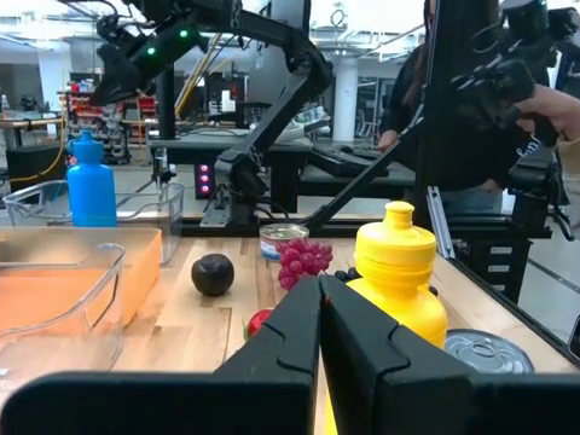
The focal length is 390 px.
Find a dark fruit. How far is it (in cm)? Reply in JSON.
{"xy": [212, 267], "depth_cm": 52.3}
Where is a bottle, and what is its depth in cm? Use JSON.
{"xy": [91, 175], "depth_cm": 65.2}
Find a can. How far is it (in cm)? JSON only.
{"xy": [276, 233], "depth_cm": 67.1}
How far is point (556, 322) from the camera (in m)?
2.114
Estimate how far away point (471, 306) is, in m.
0.523
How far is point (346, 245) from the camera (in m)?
0.749
